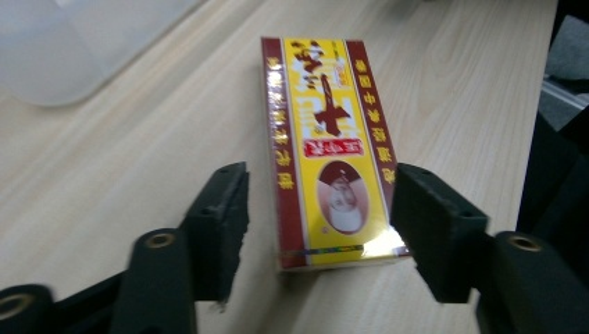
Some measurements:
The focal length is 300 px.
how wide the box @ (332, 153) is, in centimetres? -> 5.7 cm
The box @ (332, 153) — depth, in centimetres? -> 13.6 cm
